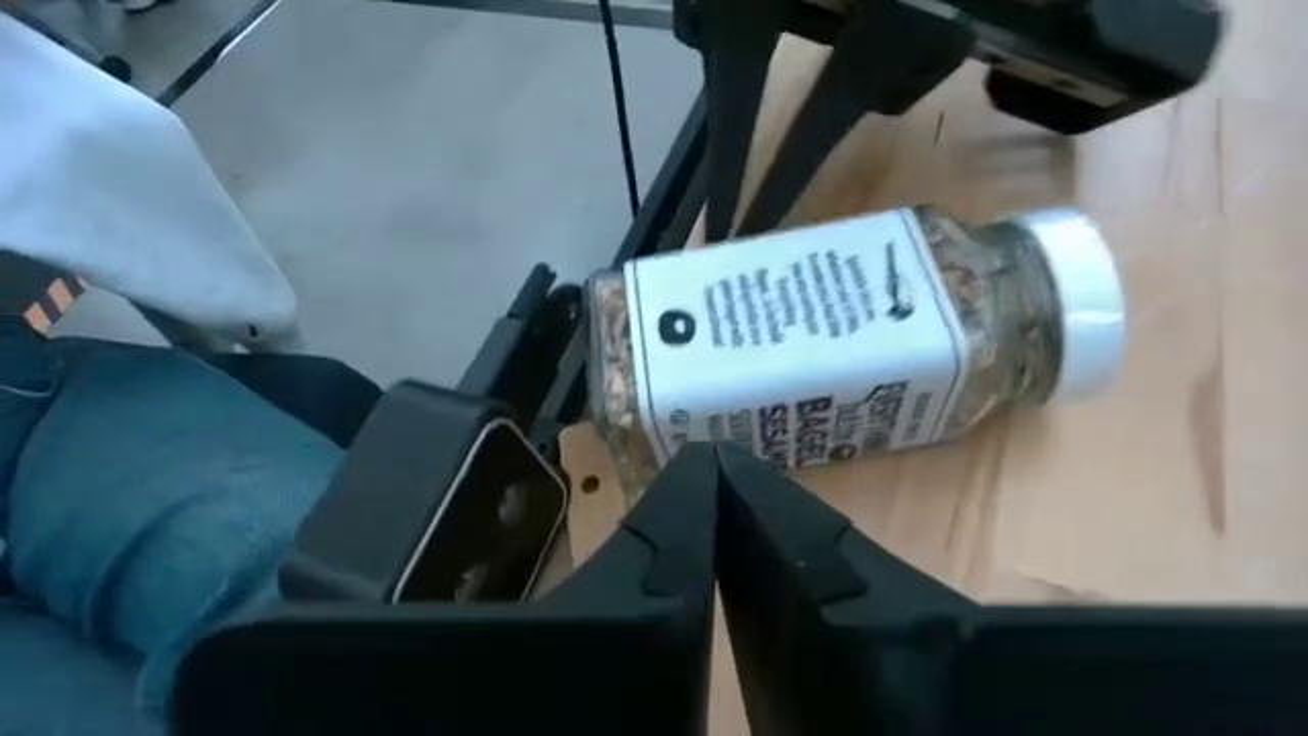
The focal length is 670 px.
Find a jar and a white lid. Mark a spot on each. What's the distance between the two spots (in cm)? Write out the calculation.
Jar: pixel (832, 340), depth ≈ 12.9 cm
White lid: pixel (1078, 256), depth ≈ 13.1 cm
Offset across the image ≈ 5.2 cm
Depth offset = 13.1 - 12.9 = 0.2 cm
Straight-line distance = √(offset across the image² + depth offset²) = √(5.2² + 0.2²) = 5.2 cm
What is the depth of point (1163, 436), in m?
0.150
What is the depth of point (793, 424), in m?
0.137
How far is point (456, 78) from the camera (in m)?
1.608
